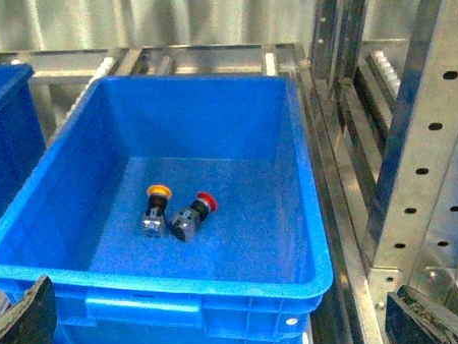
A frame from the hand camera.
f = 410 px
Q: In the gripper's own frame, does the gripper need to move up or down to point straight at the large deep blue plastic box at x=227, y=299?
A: down
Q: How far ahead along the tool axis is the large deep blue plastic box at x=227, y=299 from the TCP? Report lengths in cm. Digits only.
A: 18.3
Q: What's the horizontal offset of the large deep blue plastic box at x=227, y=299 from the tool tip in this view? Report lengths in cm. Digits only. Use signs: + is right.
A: 2.7
